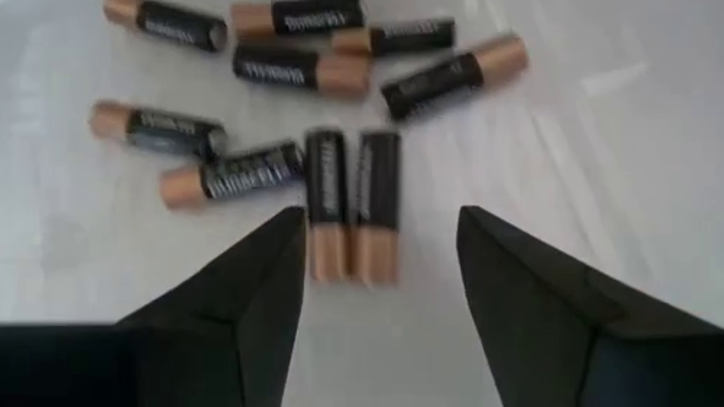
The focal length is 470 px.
The longest visible dimension of the small battery at [160, 131] is 5.1 cm.
The breadth of the small battery at [160, 131] is about 1.4 cm.
